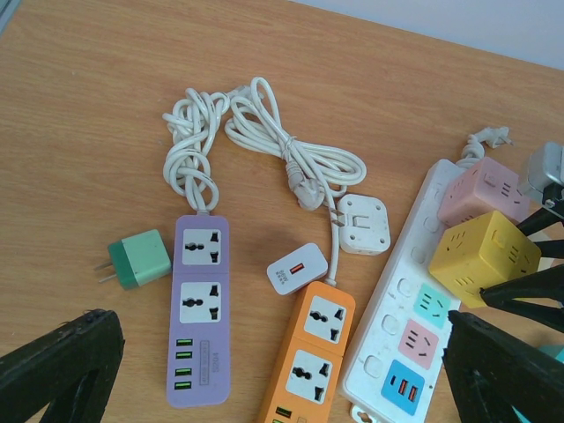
Pushing it toward the image centre, which direction does the green charger go: right or left?

right

To centre the green charger by trimming the frame, which side should I trim, left or right?

right

